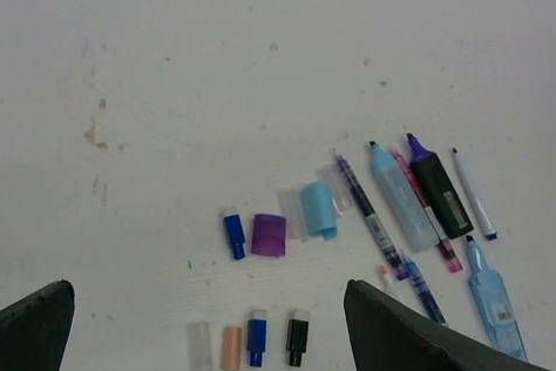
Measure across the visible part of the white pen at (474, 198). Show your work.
Physical span ≈ 8.7 cm
Edges: (452, 148), (492, 239)
Span in the image = sqrt((492 - 452)^2 + (239 - 148)^2) = 99 px
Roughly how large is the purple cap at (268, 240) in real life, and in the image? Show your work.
Physical span ≈ 3.2 cm
Edges: (267, 256), (270, 215)
Span in the image = sqrt((270 - 267)^2 + (256 - 215)^2) = 41 px
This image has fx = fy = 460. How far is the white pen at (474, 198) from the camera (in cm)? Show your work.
Depth = focal length * physical span / span in the image = 460 * 8.7 / 99 = 40.4 cm
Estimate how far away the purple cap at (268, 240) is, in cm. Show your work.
Depth = focal length * physical span / span in the image = 460 * 3.2 / 41 = 35.9 cm
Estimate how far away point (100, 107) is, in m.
0.37
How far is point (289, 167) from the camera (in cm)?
38.4
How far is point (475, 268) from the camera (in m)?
0.38
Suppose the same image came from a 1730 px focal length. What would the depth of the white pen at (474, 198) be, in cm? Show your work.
Depth = focal length * physical span / span in the image = 1730 * 8.7 / 99 = 152.0 cm
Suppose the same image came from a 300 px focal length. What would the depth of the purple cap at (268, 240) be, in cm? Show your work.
Depth = focal length * physical span / span in the image = 300 * 3.2 / 41 = 23.4 cm
